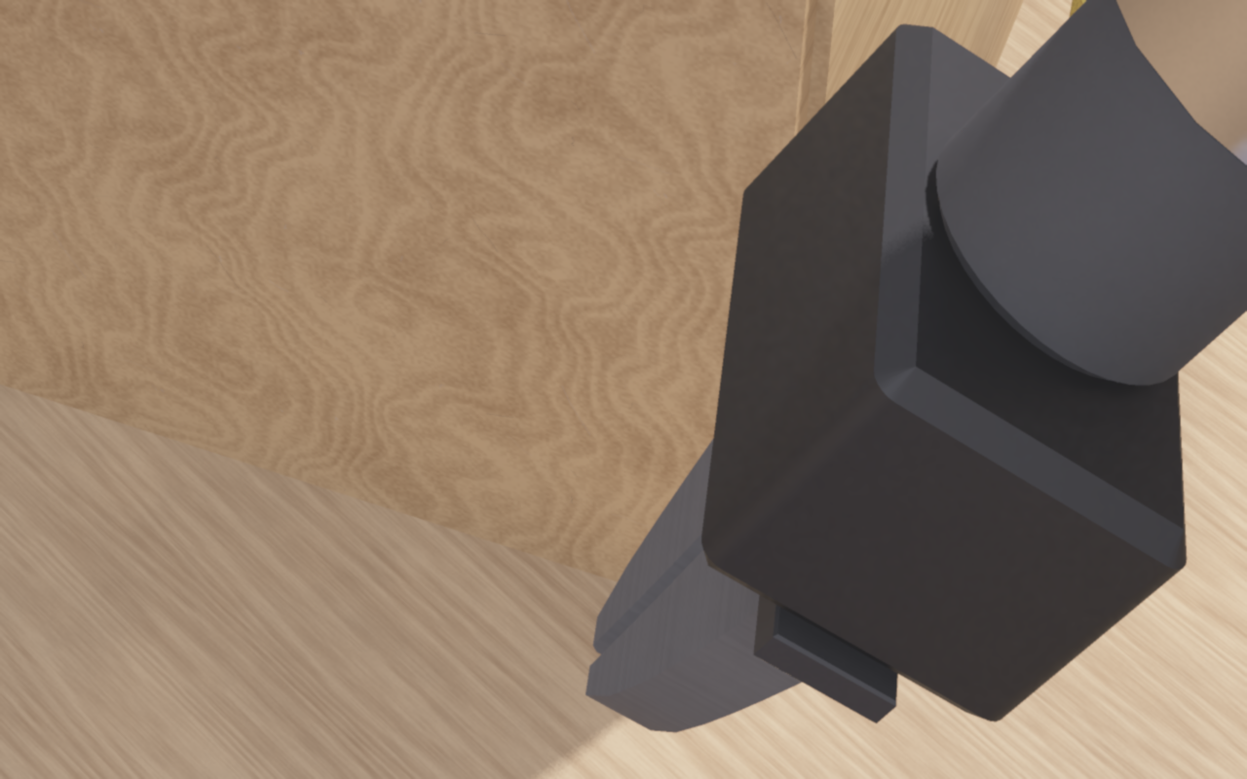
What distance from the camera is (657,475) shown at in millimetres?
742

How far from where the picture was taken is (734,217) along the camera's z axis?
2.164 ft

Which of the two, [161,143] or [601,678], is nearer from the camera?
[601,678]

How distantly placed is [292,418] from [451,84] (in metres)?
0.15

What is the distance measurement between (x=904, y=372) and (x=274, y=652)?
1.156ft

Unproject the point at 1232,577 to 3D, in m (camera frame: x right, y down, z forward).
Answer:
(0.151, 0.047, 0.787)

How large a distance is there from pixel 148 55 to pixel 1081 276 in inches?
11.50

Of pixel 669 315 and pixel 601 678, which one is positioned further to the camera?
pixel 669 315

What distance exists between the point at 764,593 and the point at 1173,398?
0.228 feet

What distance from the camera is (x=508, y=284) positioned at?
706mm

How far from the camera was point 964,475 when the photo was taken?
454 millimetres

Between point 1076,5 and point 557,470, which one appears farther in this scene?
point 1076,5

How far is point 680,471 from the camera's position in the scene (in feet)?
2.42

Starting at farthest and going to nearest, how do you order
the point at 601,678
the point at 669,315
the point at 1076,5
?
the point at 1076,5 > the point at 669,315 > the point at 601,678

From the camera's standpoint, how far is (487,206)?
687 mm

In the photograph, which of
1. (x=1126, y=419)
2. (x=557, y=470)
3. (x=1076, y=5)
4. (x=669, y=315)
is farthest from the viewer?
(x=1076, y=5)

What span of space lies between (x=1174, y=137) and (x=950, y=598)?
7.7 centimetres

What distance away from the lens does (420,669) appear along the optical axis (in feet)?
2.52

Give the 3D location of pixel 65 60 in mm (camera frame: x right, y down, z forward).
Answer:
(-123, -72, 701)

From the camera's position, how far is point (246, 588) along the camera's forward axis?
78.1 cm

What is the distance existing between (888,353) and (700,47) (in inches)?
7.28

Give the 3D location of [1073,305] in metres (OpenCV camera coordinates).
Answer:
(0.065, -0.012, 0.460)

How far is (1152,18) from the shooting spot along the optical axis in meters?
0.43
